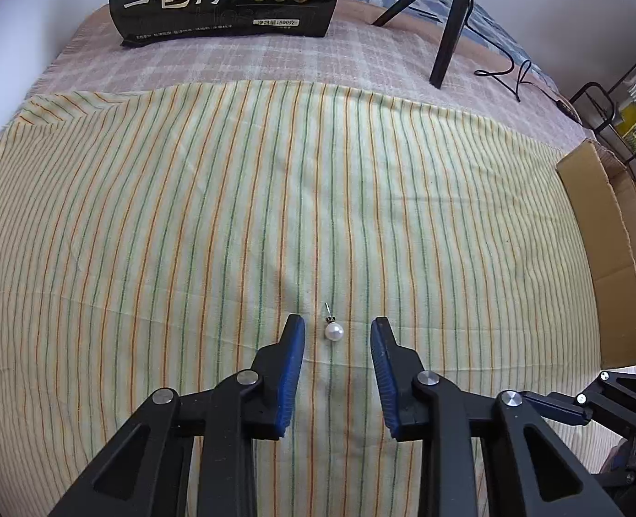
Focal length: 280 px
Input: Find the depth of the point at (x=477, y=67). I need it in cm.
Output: Approx. 28.8cm
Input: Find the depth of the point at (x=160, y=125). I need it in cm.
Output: Approx. 15.5cm
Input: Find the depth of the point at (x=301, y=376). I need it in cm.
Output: Approx. 12.7cm
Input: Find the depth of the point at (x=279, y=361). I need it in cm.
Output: Approx. 8.9cm
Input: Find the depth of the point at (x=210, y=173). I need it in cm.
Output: Approx. 15.1cm
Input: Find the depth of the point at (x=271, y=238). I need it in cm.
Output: Approx. 14.6cm
